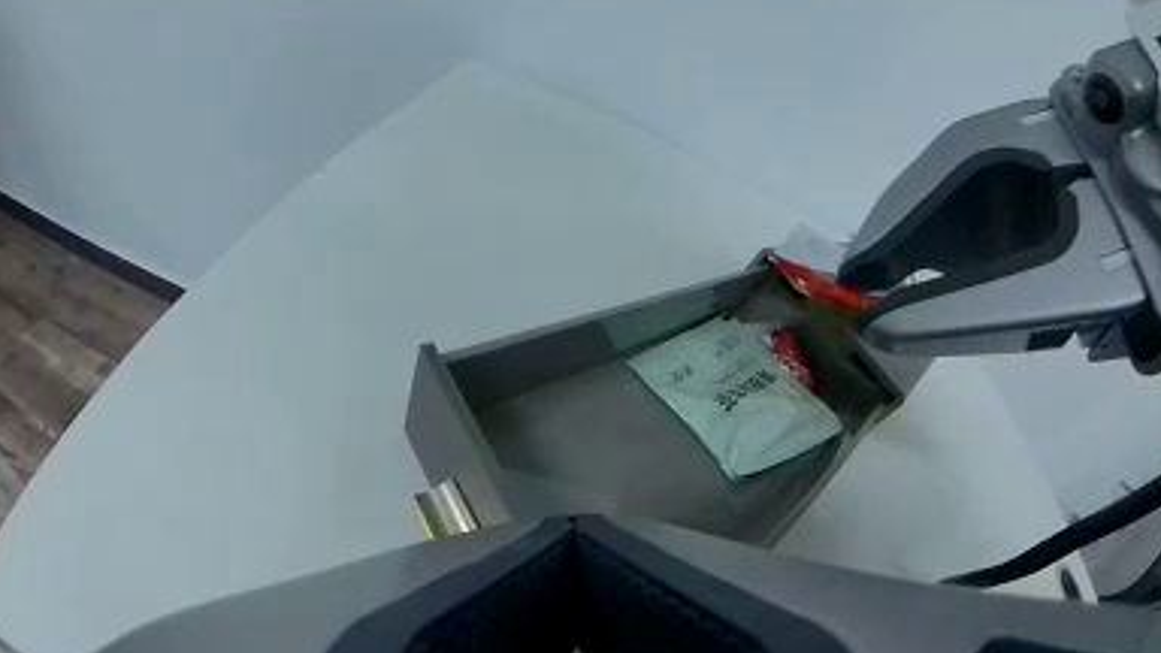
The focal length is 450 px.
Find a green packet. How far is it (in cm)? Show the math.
Location: (739, 400)
Endpoints: (687, 333), (789, 461)
Span in pixels = sqrt((789 - 687)**2 + (461 - 333)**2) = 164 px
Real span ~ 8.6 cm
Depth = focal length * real span / span in pixels = 450 * 8.6 / 164 = 23.6 cm
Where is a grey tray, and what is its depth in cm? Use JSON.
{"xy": [506, 412], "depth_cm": 18.8}
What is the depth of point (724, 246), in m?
0.404
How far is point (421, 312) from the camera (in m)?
0.214
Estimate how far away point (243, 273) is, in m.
0.184
